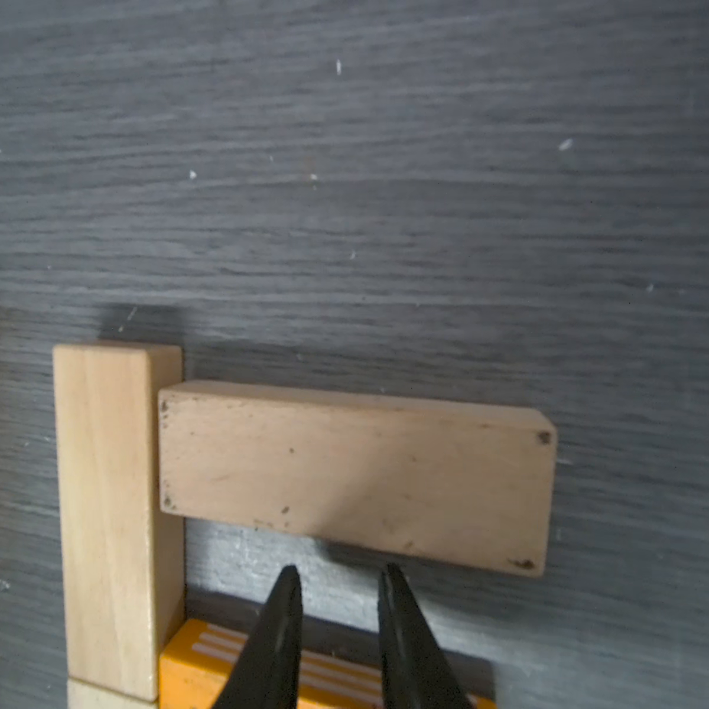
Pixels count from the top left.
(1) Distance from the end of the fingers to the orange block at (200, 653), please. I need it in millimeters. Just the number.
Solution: 48
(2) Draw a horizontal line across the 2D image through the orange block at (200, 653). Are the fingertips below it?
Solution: no
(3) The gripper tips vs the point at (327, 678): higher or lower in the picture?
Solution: higher
